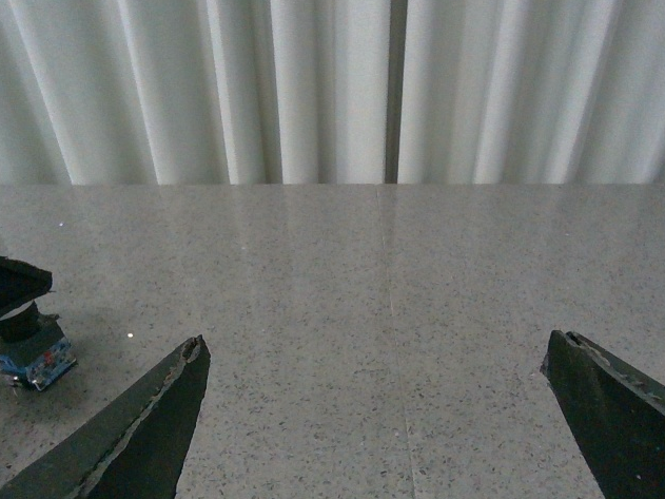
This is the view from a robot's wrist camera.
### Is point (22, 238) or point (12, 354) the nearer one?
point (12, 354)

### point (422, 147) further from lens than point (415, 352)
yes

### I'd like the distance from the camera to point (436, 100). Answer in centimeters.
61.1 centimetres

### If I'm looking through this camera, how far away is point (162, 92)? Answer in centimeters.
59.6 centimetres

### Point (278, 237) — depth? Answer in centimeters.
50.4 centimetres

